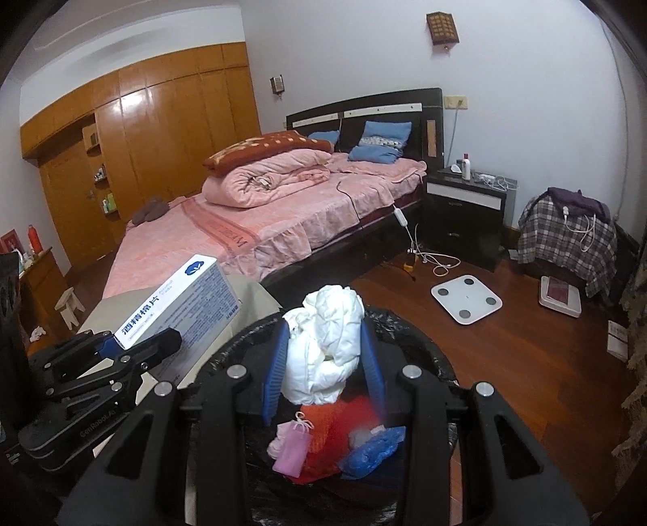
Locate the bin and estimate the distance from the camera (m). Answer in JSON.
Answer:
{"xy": [421, 344], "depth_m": 0.297}

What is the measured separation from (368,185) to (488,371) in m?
1.076

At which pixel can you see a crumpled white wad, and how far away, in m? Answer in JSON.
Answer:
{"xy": [328, 344], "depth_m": 0.122}

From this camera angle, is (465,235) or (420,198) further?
(420,198)

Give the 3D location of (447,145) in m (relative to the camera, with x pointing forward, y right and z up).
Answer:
(1.374, 0.824, 0.800)

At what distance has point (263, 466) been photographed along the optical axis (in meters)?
0.262

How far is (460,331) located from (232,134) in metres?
3.513

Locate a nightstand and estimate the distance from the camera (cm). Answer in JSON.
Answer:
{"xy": [465, 211], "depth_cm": 114.9}

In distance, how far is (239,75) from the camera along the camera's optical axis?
2631mm

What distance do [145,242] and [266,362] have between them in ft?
4.812

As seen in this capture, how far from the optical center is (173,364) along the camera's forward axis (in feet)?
0.495

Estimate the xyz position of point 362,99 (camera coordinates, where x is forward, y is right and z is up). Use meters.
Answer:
(1.686, 0.308, 1.355)

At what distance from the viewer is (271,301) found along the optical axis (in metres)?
0.566

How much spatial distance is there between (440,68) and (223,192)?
1.570 m

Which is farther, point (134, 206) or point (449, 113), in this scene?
point (134, 206)

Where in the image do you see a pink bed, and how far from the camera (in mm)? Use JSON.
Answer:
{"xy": [243, 227], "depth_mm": 1019}

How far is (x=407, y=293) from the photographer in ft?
3.835

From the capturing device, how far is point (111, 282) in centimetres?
77.5

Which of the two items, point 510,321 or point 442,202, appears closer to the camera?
point 510,321

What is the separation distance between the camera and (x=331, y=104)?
6.439 ft

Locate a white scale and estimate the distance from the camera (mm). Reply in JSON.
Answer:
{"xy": [465, 300], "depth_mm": 1017}

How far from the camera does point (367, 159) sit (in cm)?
157.0
